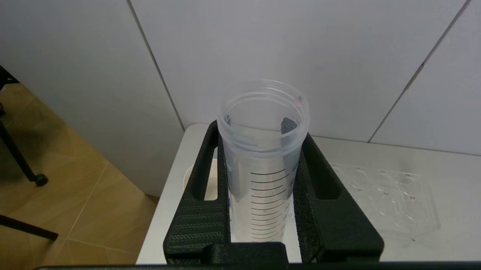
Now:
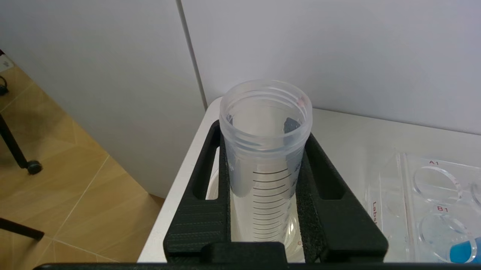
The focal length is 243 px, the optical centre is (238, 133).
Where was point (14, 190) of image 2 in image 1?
[26, 201]
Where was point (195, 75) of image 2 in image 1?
[173, 113]
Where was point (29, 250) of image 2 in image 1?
[47, 249]
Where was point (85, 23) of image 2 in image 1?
[102, 86]
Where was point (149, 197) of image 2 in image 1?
[145, 197]
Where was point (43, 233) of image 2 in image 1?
[57, 234]
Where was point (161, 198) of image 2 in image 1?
[156, 196]
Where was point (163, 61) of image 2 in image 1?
[153, 106]
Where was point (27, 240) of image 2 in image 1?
[44, 241]
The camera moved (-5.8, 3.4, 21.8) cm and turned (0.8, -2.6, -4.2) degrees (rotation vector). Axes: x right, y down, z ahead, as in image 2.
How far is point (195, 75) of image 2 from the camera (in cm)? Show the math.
Match in image 1: (173, 113)
Lens distortion: small
Corrected for the turn = (173, 113) rotated by (-0.8, 2.6, 4.2) degrees = (186, 112)
Shift in y = 112 - 75 = 37 px
Pixels from centre = 112 - 133 = -21 px
Depth = (focal length * move down - pixels from centre * move ahead) / shift = (243 * 3.4 - (-21) * 21.8) / 37 = (826.2 - (-457.8)) / 37 = 1284 / 37 = 34.7 cm
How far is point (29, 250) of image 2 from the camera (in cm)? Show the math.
Match in image 1: (47, 249)
Lens distortion: small
Corrected for the turn = (47, 249) rotated by (-0.8, 2.6, 4.2) degrees = (55, 236)
Shift in x = 55 - 29 = 26 px
Pixels from centre = 55 - 238 = -183 px
Depth = (focal length * move right - pixels from centre * move ahead) / shift = (243 * (-5.8) - (-183) * 21.8) / 26 = (-1409.4 - (-3989.4)) / 26 = 2580 / 26 = 99.2 cm
